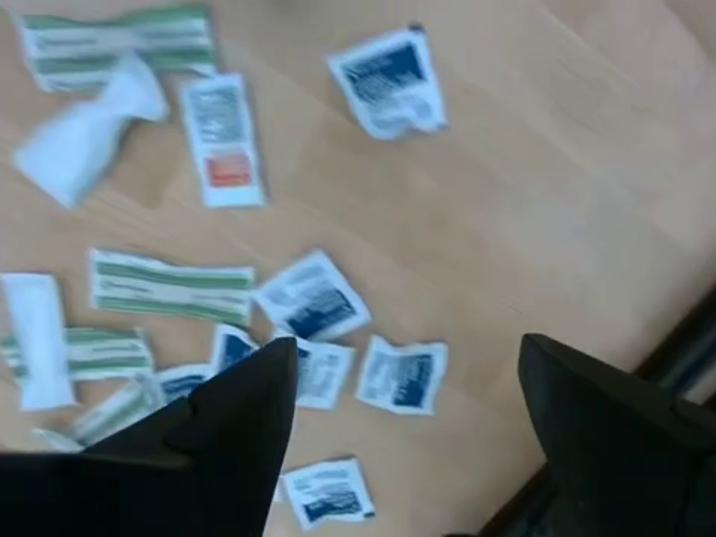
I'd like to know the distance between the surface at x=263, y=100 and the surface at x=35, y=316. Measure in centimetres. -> 17.3 cm or so.
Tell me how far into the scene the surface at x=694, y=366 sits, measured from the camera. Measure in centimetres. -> Approximately 26.7 cm.
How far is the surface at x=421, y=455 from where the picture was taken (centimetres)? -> The depth is 30.9 cm.
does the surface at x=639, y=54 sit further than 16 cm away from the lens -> Yes
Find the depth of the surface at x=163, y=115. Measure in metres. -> About 0.233 m from the camera.
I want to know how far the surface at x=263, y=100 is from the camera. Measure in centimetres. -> Around 24.0 cm.
